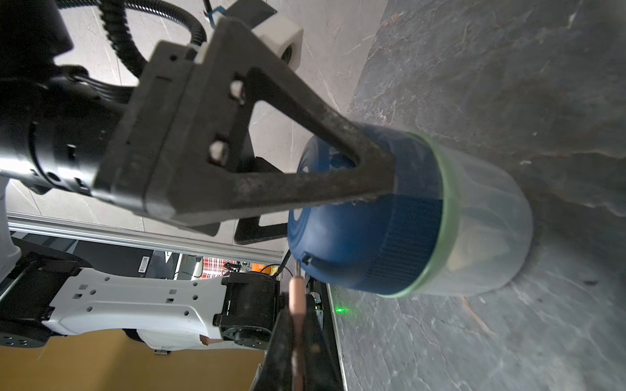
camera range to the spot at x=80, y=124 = 10 centimetres
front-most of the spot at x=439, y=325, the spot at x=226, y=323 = the spot at x=439, y=325
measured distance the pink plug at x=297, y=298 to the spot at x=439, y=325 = 12 centimetres
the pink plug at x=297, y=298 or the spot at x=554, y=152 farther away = the spot at x=554, y=152
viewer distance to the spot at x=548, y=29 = 12 centimetres
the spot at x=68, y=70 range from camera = 10 centimetres
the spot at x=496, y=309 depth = 12 centimetres
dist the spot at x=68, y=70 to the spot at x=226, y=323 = 26 centimetres
